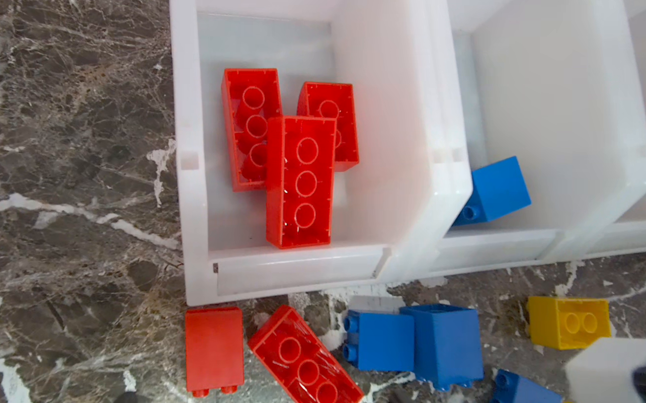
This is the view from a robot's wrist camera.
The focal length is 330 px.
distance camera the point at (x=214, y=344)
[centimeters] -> about 17.1cm
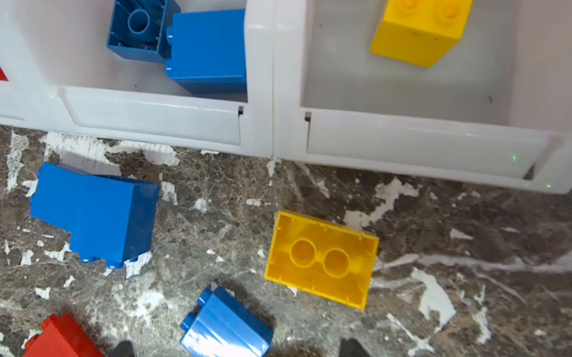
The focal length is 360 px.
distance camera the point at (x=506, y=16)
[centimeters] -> about 19.2cm
